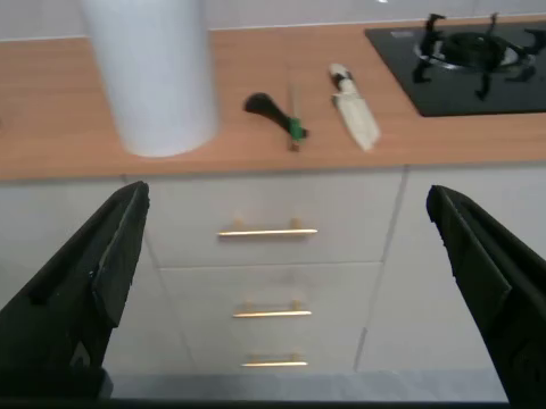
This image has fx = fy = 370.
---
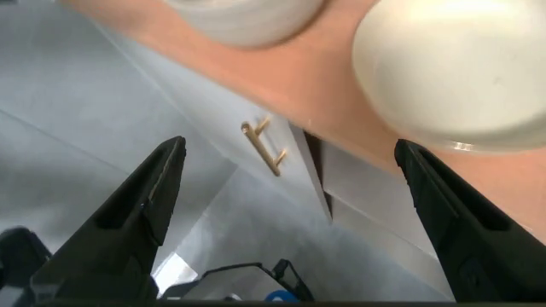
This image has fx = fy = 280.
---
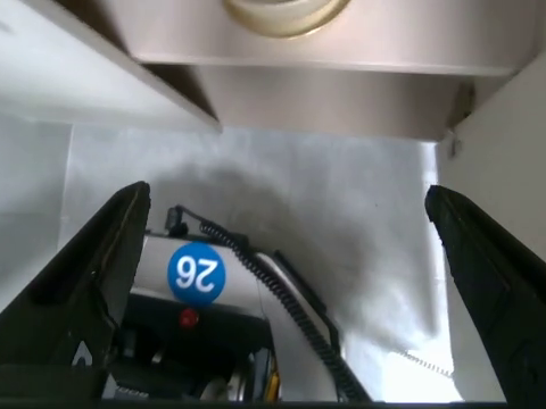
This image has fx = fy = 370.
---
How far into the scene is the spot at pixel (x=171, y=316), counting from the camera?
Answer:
The camera is 604 millimeters from the spot at pixel (x=171, y=316).
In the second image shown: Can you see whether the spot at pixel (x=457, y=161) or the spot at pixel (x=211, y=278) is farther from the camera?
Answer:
It would be the spot at pixel (x=211, y=278).
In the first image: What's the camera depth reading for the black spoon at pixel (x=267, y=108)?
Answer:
Estimated at 546 millimeters.
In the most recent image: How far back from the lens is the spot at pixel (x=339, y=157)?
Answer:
787 millimeters, roughly.
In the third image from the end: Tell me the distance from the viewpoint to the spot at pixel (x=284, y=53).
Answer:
Around 745 millimeters.
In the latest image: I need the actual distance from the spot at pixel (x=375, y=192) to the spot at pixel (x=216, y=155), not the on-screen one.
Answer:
~355 millimeters
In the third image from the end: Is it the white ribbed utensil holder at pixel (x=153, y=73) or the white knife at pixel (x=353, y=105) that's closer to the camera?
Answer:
the white ribbed utensil holder
